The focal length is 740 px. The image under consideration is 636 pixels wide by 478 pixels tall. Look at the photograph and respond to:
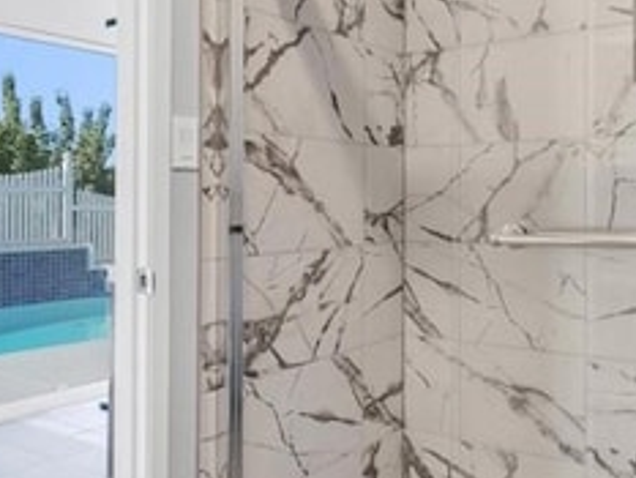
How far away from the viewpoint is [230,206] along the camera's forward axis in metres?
1.83

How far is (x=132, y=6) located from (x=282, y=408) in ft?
3.48

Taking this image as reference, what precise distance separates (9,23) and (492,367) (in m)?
3.06

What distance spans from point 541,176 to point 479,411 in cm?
74

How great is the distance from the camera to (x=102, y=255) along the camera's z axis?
494 centimetres

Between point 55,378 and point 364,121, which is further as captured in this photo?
point 55,378

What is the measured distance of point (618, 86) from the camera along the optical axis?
1.86 metres

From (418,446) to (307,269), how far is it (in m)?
0.73

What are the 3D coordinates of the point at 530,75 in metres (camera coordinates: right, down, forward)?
(0.62, -0.47, 2.03)

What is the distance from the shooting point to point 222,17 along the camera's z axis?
5.85ft

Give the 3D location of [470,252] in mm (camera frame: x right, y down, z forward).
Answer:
(474, 41, 2189)

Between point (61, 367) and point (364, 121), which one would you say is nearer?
point (364, 121)

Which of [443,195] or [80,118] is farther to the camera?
[80,118]

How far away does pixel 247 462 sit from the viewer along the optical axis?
189 centimetres

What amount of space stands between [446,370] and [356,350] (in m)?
0.30

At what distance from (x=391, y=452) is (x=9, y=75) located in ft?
10.4

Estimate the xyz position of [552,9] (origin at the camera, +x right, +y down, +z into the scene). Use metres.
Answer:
(0.67, -0.65, 1.97)

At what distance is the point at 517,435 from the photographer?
2.12 m

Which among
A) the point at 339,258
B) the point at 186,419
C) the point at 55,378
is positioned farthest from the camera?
the point at 55,378

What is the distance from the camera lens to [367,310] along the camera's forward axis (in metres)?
2.24

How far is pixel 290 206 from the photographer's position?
1.99 m

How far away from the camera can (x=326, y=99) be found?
208 centimetres

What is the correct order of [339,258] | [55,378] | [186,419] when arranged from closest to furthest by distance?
1. [186,419]
2. [339,258]
3. [55,378]
